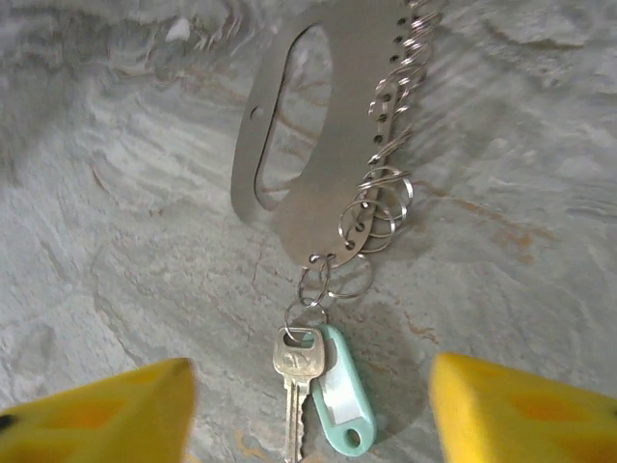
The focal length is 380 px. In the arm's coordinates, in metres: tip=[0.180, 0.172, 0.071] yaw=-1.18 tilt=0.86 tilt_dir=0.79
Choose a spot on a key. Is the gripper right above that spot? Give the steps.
Key: at (295, 372)
Where the gripper would land: (376, 368)
Gap right in the image ≈ -0.033 m
Gap up in the image ≈ -0.002 m
Image right, in the arm's axes = (cos(yaw), sin(yaw)) = (cos(-1.18), sin(-1.18)) = (0.381, -0.925)
Image up, in the arm's axes = (-sin(yaw), cos(yaw)) = (0.925, 0.381)
Move = gap right · image right + gap up · image up = -0.033 · (0.381, -0.925) + (-0.002) · (0.925, 0.381) = (-0.014, 0.030) m
New position = tip + move = (0.180, 0.172) + (-0.014, 0.030) = (0.166, 0.202) m
Length of the move = √((-0.014)² + 0.030²) = 0.033 m
Lined up (within 0.02 m)? 0.033 ≥ 0.02, so no
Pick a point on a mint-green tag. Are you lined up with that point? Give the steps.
Mint-green tag: at (338, 400)
Where the gripper would land: (376, 368)
Gap right in the image ≈ -0.014 m
Gap up in the image ≈ -0.011 m
Image right, in the arm's axes = (cos(yaw), sin(yaw)) = (cos(-1.18), sin(-1.18)) = (0.381, -0.925)
Image up, in the arm's axes = (-sin(yaw), cos(yaw)) = (0.925, 0.381)
Move = gap right · image right + gap up · image up = -0.014 · (0.381, -0.925) + (-0.011) · (0.925, 0.381) = (-0.016, 0.009) m
New position = tip + move = (0.180, 0.172) + (-0.016, 0.009) = (0.164, 0.181) m
Length of the move = √((-0.016)² + 0.009²) = 0.018 m
Lined up (within 0.02 m)? 0.018 < 0.02, so yes
